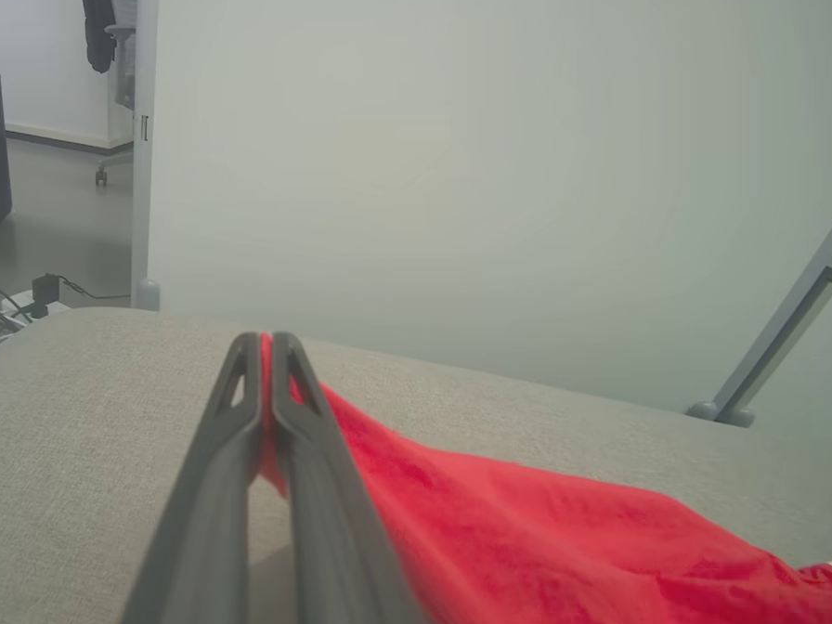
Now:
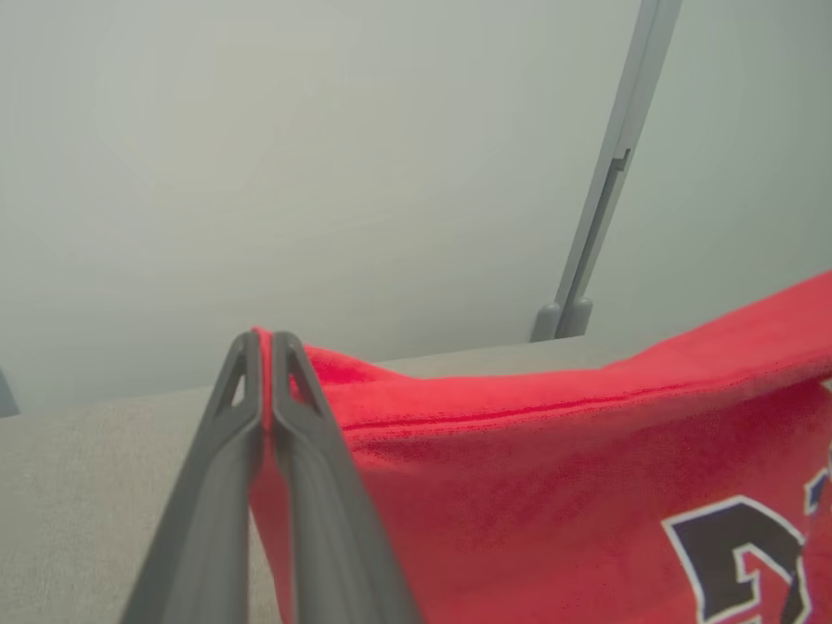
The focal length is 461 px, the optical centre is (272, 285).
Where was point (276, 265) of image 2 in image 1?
[430, 270]
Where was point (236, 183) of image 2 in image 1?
[420, 182]
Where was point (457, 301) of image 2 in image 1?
[604, 366]
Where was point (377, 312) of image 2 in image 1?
[515, 349]
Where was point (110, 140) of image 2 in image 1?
[323, 114]
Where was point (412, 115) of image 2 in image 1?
[618, 162]
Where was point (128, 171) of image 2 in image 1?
[328, 145]
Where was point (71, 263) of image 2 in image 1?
[251, 213]
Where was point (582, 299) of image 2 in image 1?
[744, 409]
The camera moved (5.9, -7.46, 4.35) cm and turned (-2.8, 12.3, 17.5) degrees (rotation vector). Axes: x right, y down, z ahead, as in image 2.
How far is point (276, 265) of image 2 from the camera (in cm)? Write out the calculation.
In image 1: (430, 270)
Lens distortion: small
Without the rotation = (430, 270) rotated by (2.8, -12.3, -17.5) degrees = (313, 219)
Parallax in y = 219 - 265 = -46 px
Pixels from centre = 219 - 285 = -66 px
Depth = (focal length × move down - pixels from centre × move ahead) / parallax = (461 × (-7.46) - (-66) × 4.35) / (-46) = (-3439.06 - (-287.1)) / (-46) = -3151.96 / (-46) = 68.5 cm
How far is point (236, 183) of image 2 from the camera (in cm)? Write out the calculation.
In image 1: (420, 182)
Lens distortion: small
Without the rotation = (420, 182) rotated by (2.8, -12.3, -17.5) degrees = (279, 138)
Parallax in y = 138 - 183 = -45 px
Pixels from centre = 138 - 285 = -147 px
Depth = (focal length × move down - pixels from centre × move ahead) / parallax = (461 × (-7.46) - (-147) × 4.35) / (-45) = (-3439.06 - (-639.45)) / (-45) = -2799.61 / (-45) = 62.2 cm
